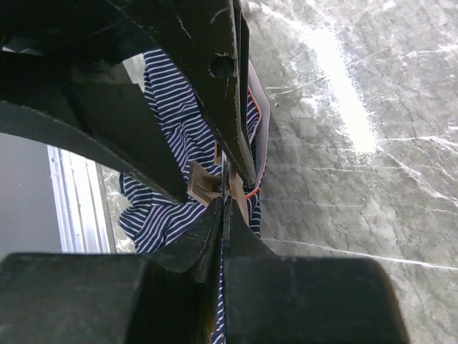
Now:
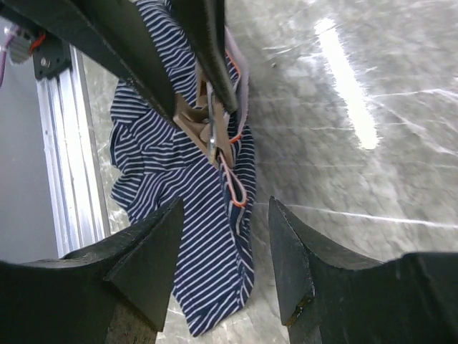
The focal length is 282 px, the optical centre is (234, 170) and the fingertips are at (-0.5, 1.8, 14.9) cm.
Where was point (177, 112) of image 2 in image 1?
[191, 185]
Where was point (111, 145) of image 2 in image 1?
[120, 176]
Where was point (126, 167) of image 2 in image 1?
[134, 198]
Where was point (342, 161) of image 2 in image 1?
[343, 201]
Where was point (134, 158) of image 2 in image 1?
[142, 189]
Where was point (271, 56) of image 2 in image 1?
[274, 96]
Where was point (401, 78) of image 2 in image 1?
[398, 124]
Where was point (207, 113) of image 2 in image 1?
[221, 182]
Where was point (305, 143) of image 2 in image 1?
[308, 183]
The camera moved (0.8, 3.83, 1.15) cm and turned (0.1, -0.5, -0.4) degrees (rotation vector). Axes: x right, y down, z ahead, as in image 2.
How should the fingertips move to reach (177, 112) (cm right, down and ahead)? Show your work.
In image 1: (191, 185)
Lens distortion: small
Without the rotation = (191, 185) rotated by (-0.1, 0.5, 0.4) degrees = (193, 185)
Shift in y = 185 - 112 = 73 px
Pixels from centre = 185 - 170 = 15 px
Depth = (focal length * move down - pixels from centre * move ahead) / shift = (282 * 3.83 - 15 * 1.15) / 73 = (1080.06 - 17.25) / 73 = 1062.81 / 73 = 14.6 cm
Right of the camera = (x - centre x) * depth / focal length = (177 - 234) * 14.6 / 282 = -3.0 cm
Down from the camera = (y - centre y) * depth / focal length = (112 - 170) * 14.6 / 282 = -3.0 cm
Offset = (right, down, depth) - fingertips = (-3.0, -3.0, 14.6) - (-0.5, 1.8, 14.9) = (-2.5, -4.8, -0.3) cm
Would the fingertips close on that exact spot? no
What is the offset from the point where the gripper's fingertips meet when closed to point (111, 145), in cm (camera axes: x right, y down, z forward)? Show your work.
In image 1: (120, 176)
Lens distortion: small
Without the rotation = (120, 176) rotated by (-0.1, 0.5, 0.4) degrees = (123, 176)
Shift in y = 176 - 145 = 31 px
Pixels from centre = 176 - 170 = 6 px
Depth = (focal length * move down - pixels from centre * move ahead) / shift = (282 * 3.83 - 6 * 1.15) / 31 = (1080.06 - 6.9) / 31 = 1073.16 / 31 = 34.6 cm
Right of the camera = (x - centre x) * depth / focal length = (111 - 234) * 34.6 / 282 = -15.1 cm
Down from the camera = (y - centre y) * depth / focal length = (145 - 170) * 34.6 / 282 = -3.1 cm
Offset = (right, down, depth) - fingertips = (-15.1, -3.1, 34.6) - (-0.5, 1.8, 14.9) = (-14.6, -4.9, 19.7) cm
Would the fingertips close on that exact spot? no
